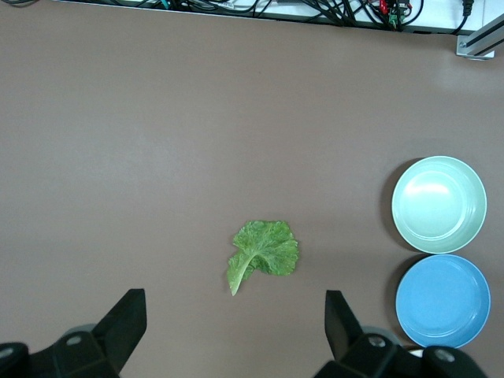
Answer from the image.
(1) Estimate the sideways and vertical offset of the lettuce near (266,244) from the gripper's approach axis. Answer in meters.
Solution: 0.034 m right, 0.081 m down
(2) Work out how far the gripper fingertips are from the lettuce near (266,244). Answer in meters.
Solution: 0.449 m
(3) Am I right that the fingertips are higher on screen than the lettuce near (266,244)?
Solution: no
